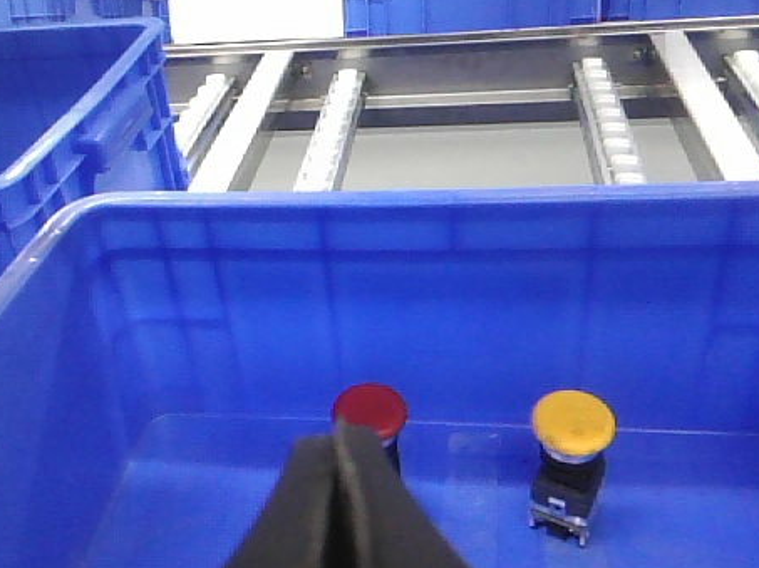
Question: Which direction would be a mistaken instruction for sliding from the orange-yellow round-capped button near <572, 421> over to the glossy red round-capped button near <376, 406> in this image, left or right?
Answer: Right.

Question: In a mirrored copy of this image, which would be further left, the glossy red round-capped button near <376, 406> or the orange-yellow round-capped button near <572, 421>?
Answer: The orange-yellow round-capped button.

